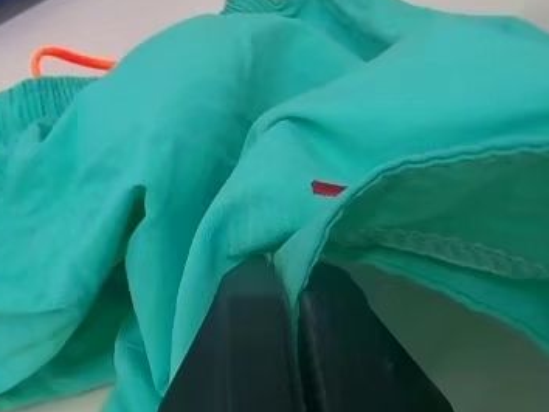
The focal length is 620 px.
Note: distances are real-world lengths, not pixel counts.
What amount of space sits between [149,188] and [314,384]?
0.272ft

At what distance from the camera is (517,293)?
0.336 ft

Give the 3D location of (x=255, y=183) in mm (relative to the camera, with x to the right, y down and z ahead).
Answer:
(-4, -4, 107)

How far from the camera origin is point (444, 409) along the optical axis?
6.7cm

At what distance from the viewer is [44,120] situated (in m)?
0.255

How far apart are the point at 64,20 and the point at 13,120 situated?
177 mm

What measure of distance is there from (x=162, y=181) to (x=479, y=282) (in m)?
0.071

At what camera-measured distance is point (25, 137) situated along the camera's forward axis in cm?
24.1

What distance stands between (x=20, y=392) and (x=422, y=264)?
0.154 meters

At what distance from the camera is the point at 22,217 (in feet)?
0.664

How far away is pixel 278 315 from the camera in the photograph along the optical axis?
7.1cm

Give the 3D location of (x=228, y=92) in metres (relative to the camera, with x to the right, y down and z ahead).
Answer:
(-0.012, -0.030, 0.162)

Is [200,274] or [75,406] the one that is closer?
[200,274]

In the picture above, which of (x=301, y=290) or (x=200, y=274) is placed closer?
(x=301, y=290)

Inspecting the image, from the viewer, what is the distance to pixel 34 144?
0.228 metres

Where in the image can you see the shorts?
[459,155]

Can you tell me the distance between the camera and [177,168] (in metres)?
0.140
